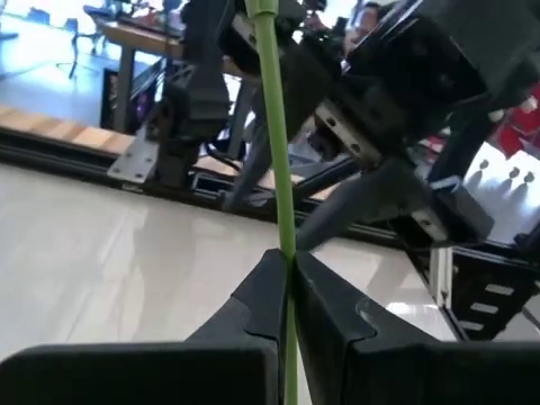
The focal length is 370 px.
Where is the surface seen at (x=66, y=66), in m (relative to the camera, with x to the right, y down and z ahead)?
(-1.846, -1.232, 3.225)

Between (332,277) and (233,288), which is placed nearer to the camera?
(332,277)

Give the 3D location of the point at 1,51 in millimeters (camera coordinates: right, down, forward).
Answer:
(-2361, -1332, 3092)

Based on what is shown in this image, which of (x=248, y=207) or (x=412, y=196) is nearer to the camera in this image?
(x=412, y=196)

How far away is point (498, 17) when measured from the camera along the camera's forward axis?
14.7 cm

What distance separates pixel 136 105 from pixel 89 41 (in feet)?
8.282

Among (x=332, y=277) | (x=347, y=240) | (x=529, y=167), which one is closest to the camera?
(x=332, y=277)

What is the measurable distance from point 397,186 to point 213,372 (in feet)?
0.538

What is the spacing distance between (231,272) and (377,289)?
0.189 meters

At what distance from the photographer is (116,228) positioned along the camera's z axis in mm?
409

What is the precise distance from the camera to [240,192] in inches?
7.30

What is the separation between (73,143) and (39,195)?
0.397 feet

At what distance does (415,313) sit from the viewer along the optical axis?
443 millimetres

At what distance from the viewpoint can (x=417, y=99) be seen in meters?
0.177

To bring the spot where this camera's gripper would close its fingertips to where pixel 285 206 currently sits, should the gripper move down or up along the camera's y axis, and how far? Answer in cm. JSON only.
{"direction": "up", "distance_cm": 1.9}

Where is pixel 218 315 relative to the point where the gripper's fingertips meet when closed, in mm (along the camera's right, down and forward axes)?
(-15, 1, -42)

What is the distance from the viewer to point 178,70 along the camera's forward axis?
0.437 m

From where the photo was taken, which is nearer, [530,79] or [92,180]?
[530,79]

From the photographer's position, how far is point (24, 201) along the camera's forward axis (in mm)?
401

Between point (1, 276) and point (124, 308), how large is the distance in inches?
4.42

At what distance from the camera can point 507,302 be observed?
0.621m

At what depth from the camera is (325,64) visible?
17.3 cm

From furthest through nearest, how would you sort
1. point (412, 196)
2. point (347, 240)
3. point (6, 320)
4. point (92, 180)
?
1. point (347, 240)
2. point (92, 180)
3. point (6, 320)
4. point (412, 196)

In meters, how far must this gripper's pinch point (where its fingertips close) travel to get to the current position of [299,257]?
0.011

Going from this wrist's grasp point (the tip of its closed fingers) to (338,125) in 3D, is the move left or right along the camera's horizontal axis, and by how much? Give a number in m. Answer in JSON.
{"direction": "right", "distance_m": 0.029}

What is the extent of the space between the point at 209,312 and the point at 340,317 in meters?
0.305

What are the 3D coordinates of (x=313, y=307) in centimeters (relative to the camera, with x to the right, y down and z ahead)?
(0.9, 2.2, 7.8)
